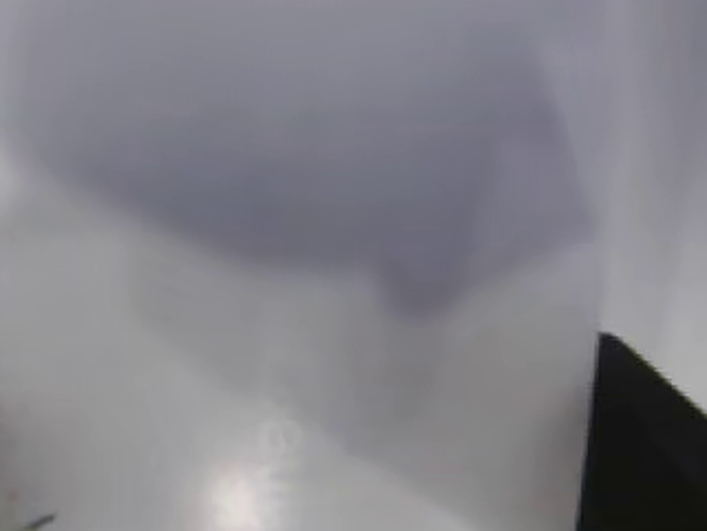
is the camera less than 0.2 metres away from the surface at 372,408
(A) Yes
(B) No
(A)
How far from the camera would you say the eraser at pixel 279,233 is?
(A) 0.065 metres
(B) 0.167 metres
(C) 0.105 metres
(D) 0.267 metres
(C)
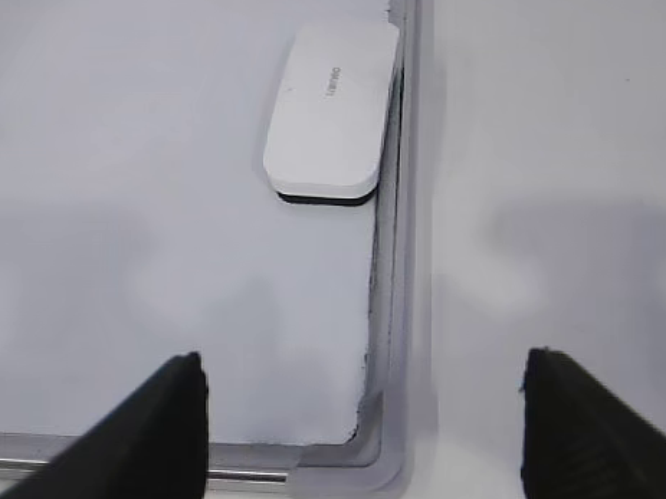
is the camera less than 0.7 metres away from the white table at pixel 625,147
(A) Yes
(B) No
(A)
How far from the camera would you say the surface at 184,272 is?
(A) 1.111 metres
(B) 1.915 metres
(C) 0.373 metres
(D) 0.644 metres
(C)
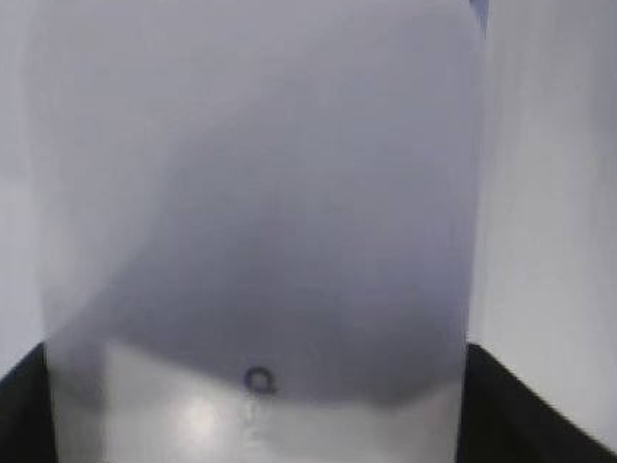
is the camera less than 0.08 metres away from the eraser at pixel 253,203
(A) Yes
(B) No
(B)
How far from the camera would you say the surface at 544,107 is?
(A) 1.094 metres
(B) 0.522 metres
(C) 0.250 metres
(C)
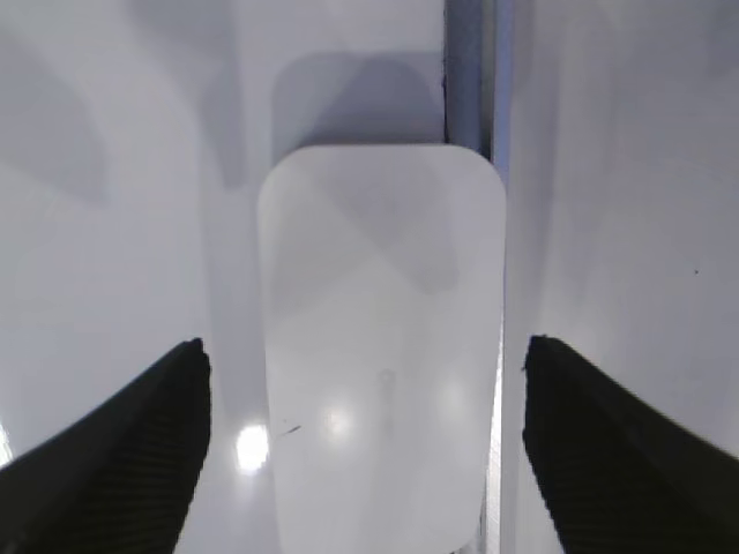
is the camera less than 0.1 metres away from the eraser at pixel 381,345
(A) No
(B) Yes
(A)
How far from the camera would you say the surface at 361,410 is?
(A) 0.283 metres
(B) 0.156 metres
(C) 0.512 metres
(B)
